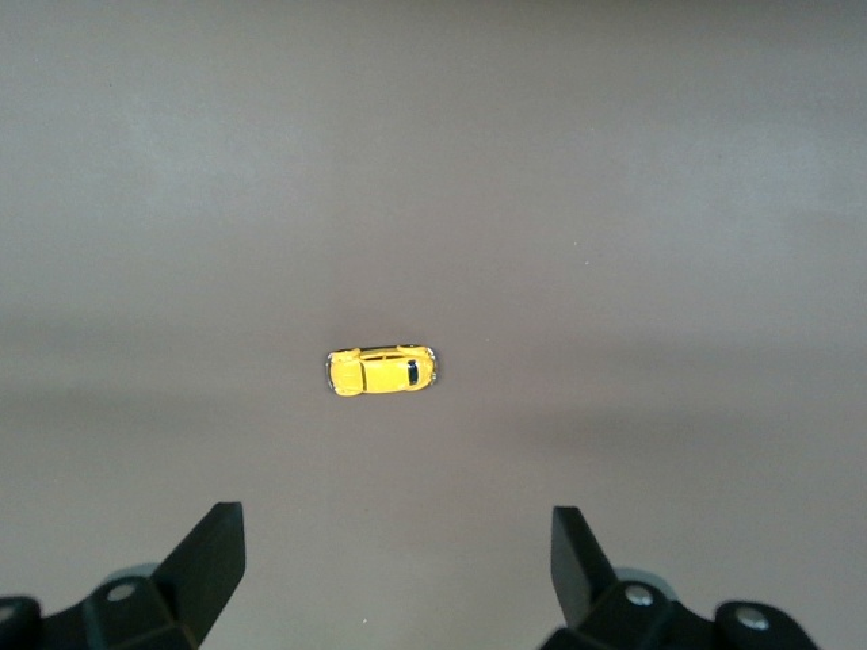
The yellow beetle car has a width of 4.6 centimetres.
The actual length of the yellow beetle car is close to 11.0 centimetres.
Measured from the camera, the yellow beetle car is 51.7 centimetres away.
